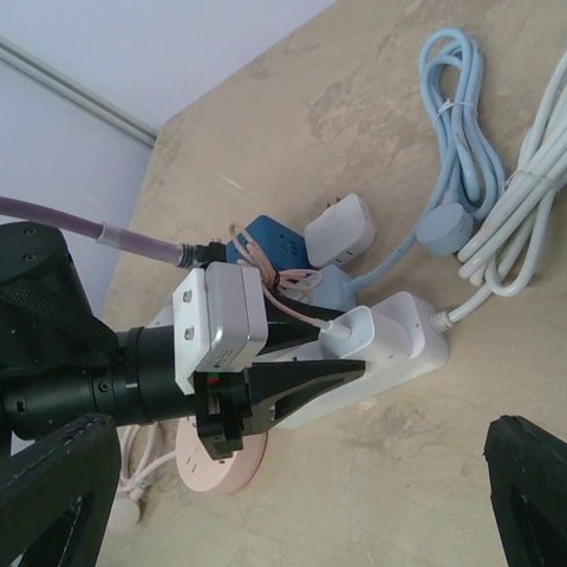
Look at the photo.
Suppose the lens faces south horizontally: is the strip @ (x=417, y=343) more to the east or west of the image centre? West.
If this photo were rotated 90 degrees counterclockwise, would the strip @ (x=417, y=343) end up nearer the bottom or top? Top.
